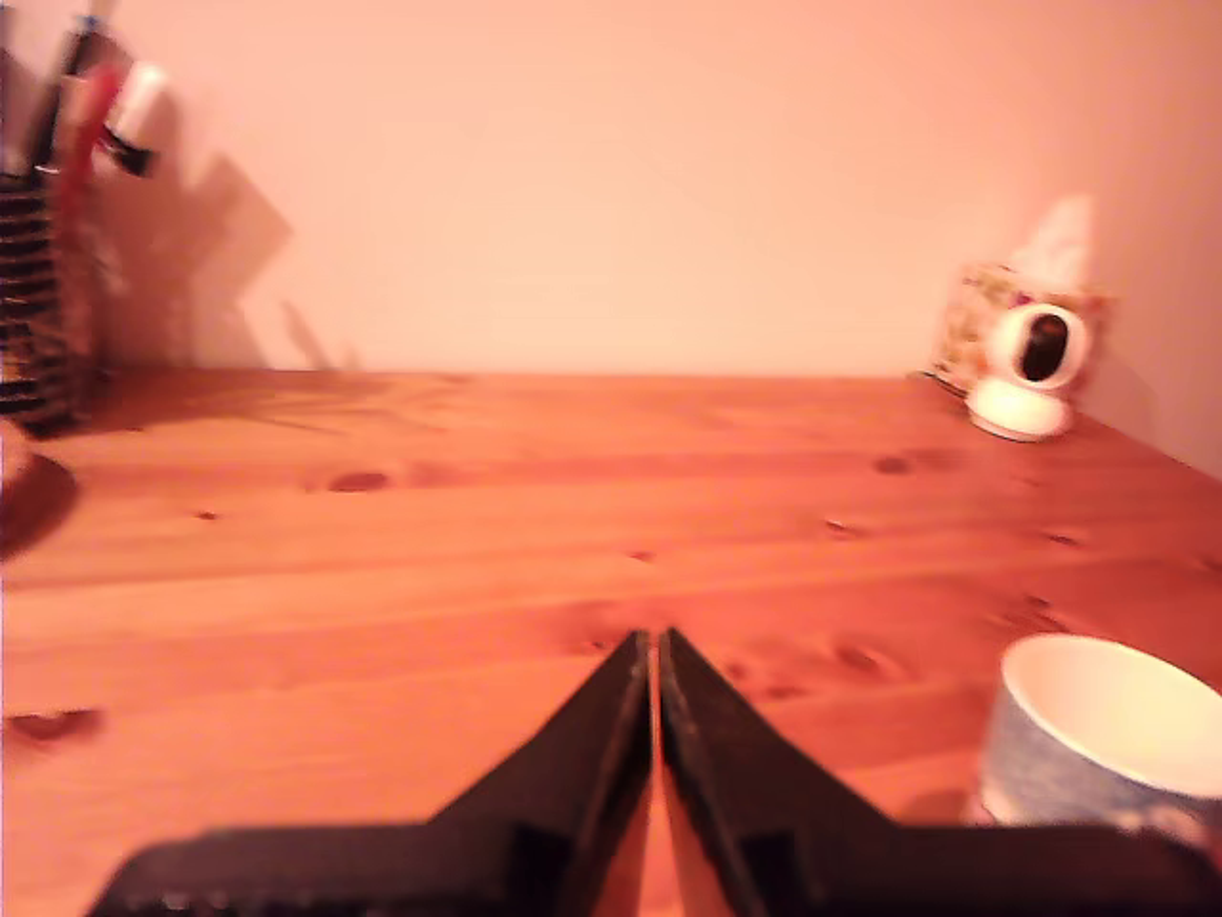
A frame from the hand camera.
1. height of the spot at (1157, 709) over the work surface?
Around 6.5 centimetres.
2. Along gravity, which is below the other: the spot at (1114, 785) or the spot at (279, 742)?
The spot at (279, 742).
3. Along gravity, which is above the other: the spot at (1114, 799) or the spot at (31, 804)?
The spot at (1114, 799).
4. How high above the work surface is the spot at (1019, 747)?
Around 6.5 centimetres.
